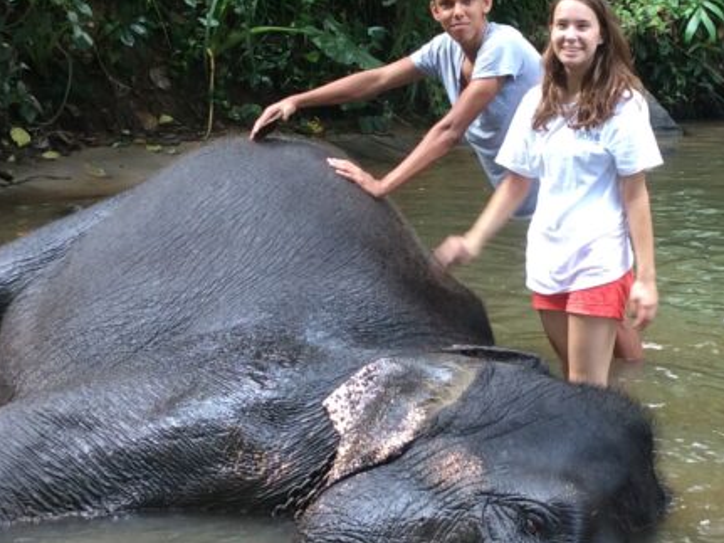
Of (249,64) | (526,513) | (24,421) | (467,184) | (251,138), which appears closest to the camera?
(526,513)

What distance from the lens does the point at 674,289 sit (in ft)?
20.9

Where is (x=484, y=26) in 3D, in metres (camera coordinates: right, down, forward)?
(0.48, -0.96, 5.03)

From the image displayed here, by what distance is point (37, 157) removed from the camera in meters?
9.42

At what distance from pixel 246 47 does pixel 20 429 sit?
7.37 metres

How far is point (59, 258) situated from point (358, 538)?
2394 mm

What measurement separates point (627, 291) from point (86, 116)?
6871 mm

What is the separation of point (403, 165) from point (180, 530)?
6.33ft

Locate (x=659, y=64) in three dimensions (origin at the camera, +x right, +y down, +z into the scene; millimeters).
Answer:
(3122, -2172, 13355)

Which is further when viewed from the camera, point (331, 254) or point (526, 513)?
point (331, 254)

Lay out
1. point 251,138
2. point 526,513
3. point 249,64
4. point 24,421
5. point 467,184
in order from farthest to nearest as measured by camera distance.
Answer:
point 249,64 > point 467,184 > point 251,138 > point 24,421 > point 526,513

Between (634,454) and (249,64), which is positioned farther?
(249,64)

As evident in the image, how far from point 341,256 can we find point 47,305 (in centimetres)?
114

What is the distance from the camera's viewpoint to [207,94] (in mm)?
11141

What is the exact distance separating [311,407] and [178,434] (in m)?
0.39

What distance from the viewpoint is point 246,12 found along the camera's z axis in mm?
10617

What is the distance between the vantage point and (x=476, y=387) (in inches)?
132

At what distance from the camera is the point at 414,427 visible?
3282 mm

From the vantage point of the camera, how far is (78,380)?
4.12 m

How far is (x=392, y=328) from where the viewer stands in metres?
4.11

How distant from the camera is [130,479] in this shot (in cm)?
367

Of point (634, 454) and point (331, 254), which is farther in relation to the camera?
point (331, 254)

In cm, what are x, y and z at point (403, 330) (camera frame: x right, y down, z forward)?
(14, 19, 413)
